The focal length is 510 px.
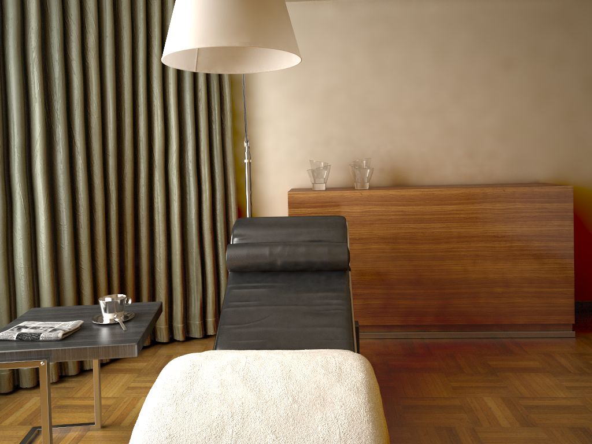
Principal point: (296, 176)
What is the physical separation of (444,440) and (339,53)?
2.40 metres

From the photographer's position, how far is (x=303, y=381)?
1351 millimetres

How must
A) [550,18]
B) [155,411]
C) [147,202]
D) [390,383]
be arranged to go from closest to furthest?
[155,411], [390,383], [147,202], [550,18]

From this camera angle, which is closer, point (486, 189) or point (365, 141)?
point (486, 189)

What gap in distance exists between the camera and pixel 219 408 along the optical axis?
127 centimetres

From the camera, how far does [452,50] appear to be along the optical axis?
342cm

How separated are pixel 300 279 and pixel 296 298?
0.12 meters

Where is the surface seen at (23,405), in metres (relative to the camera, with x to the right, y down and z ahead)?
(-1.24, 1.05, 2.33)

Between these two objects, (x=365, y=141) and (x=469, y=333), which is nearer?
(x=469, y=333)

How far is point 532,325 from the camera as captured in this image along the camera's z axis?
3043 millimetres

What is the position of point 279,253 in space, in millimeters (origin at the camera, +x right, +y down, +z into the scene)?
(-75, 351, 2316)

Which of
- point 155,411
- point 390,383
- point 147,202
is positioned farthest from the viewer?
point 147,202

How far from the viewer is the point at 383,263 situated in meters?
3.05

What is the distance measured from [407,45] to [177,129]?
5.34 feet

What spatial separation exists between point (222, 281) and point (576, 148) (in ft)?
8.14

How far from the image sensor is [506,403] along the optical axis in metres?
2.23

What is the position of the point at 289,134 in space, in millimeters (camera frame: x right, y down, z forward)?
(-46, -286, 3502)

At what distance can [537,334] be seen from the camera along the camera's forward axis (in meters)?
3.03

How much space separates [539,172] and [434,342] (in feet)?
4.46

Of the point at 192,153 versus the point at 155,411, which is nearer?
the point at 155,411

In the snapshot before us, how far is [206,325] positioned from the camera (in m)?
3.17

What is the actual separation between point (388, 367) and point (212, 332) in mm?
1117

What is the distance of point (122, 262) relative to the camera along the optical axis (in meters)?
2.91
